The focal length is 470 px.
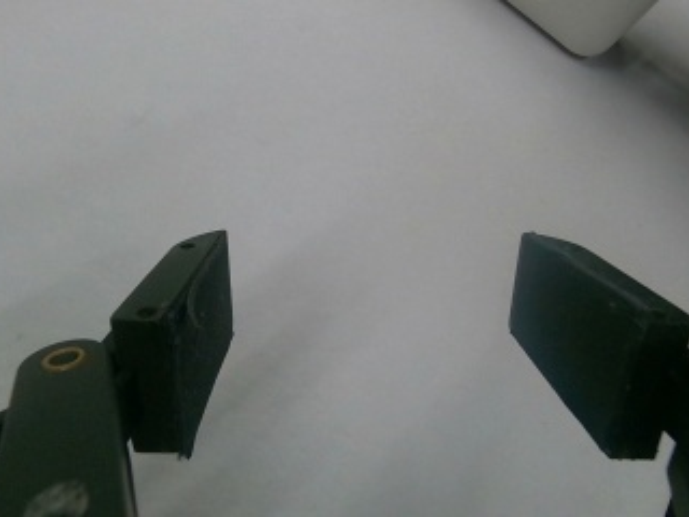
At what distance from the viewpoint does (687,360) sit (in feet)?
0.241

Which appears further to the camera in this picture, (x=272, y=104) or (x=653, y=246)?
(x=653, y=246)

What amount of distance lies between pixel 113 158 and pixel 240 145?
0.158 feet

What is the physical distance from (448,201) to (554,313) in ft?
0.404

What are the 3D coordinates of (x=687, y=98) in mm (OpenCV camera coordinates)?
(245, -115, 342)

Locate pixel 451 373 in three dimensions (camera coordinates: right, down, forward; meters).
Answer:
(0.038, 0.042, 0.170)

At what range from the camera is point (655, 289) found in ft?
0.761

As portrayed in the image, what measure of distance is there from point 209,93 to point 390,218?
0.093 meters

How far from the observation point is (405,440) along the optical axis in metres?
0.153

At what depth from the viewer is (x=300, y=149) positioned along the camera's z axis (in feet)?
0.647

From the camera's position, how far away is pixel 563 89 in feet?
0.956

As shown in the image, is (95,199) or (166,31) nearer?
(95,199)

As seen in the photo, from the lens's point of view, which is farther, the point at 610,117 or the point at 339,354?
the point at 610,117

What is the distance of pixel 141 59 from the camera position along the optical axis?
0.631ft

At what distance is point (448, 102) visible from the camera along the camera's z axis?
0.247m

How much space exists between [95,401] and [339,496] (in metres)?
0.099

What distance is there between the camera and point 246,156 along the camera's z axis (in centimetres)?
18.6
